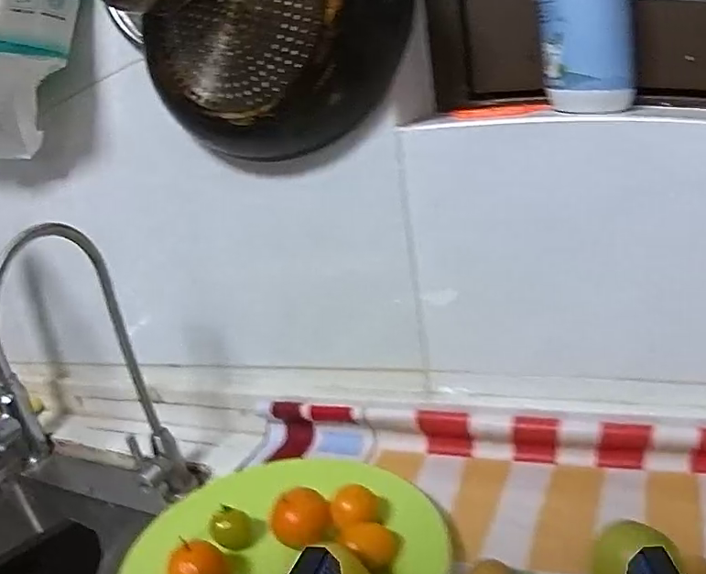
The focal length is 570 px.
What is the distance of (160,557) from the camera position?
0.334m

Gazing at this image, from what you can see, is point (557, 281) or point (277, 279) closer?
point (557, 281)

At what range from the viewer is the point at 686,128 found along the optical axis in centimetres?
29.1

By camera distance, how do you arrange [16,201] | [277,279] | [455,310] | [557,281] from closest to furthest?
[557,281]
[455,310]
[277,279]
[16,201]

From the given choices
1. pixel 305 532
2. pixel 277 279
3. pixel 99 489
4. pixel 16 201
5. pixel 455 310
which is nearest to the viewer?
pixel 305 532

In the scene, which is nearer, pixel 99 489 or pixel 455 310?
pixel 455 310

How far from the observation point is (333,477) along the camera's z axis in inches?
15.39

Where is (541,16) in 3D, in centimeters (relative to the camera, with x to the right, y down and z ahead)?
(11.1, -18.3, 32.9)

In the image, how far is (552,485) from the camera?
0.355 m

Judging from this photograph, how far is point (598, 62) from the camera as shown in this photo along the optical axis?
0.311m

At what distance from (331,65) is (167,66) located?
0.452ft

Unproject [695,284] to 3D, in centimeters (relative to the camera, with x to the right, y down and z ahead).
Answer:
(21.7, -0.9, 31.6)

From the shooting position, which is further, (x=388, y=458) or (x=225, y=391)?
(x=225, y=391)

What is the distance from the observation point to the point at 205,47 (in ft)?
1.202

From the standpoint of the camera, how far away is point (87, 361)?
0.628 meters

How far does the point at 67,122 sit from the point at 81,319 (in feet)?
0.727

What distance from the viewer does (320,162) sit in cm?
40.9

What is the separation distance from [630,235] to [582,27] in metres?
0.139

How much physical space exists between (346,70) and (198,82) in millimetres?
113

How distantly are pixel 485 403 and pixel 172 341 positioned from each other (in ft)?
1.037

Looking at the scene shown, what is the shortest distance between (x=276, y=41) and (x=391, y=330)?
228 millimetres

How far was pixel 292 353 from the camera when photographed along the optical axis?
48.0 cm

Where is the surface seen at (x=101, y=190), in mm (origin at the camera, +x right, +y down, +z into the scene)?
(-253, -105, 521)
